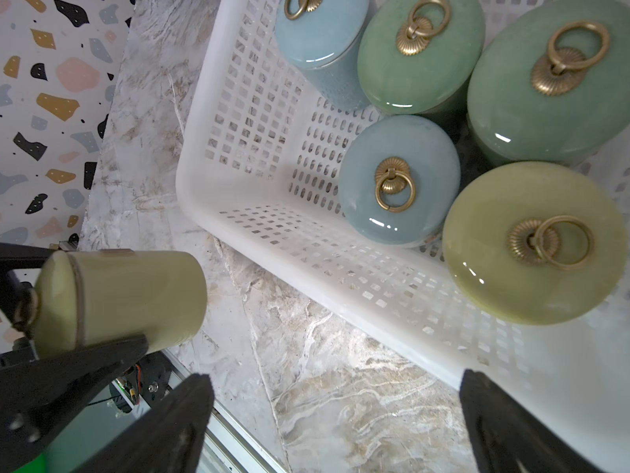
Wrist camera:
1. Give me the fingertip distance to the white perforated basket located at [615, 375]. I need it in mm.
144 millimeters
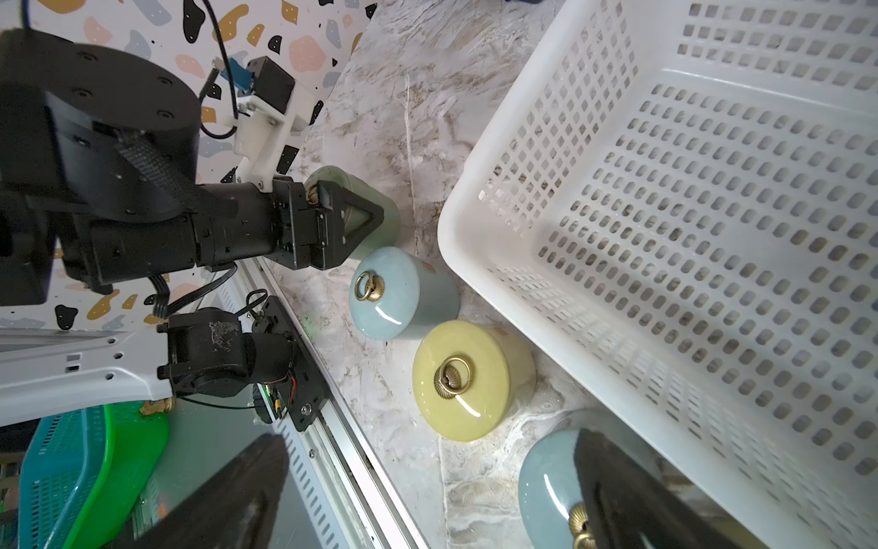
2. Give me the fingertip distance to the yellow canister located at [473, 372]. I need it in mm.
117 millimeters
